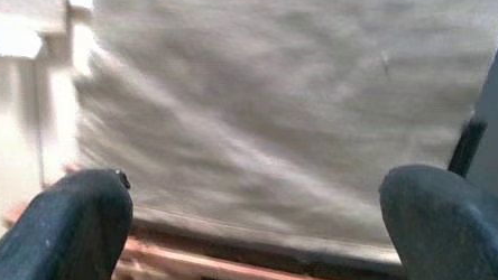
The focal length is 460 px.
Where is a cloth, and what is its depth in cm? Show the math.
Location: (307, 37)
Edges: (93, 41), (490, 67)
Size in pixels = sqrt((490 - 93)**2 + (67 - 41)**2) = 398 px
True size ~ 26.6 cm
Distance from the camera = focal length * true size / size in pixels = 460 * 26.6 / 398 = 30.7 cm
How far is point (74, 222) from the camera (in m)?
0.072
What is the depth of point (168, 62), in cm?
32.2
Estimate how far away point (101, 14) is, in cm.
32.0
